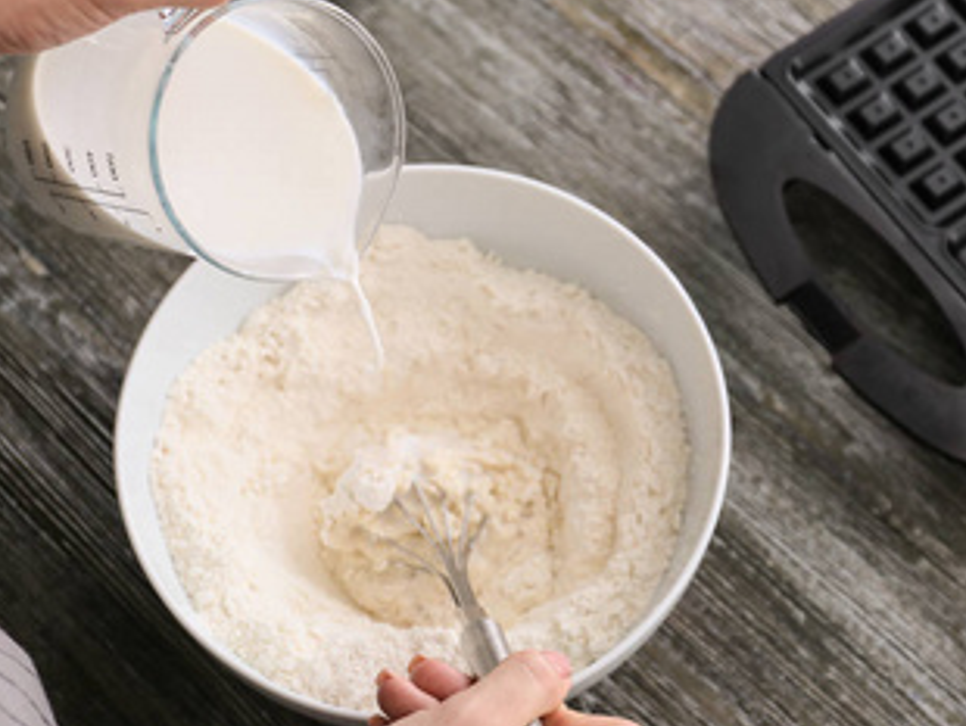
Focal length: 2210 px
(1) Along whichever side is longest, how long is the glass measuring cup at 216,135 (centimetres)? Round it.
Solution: 14
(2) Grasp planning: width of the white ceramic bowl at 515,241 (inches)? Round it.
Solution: 9
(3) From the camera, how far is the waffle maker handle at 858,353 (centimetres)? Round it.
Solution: 92
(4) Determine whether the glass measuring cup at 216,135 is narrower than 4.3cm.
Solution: no
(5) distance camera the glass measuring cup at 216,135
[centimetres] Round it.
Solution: 81
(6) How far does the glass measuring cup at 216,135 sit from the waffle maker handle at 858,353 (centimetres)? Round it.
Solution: 29
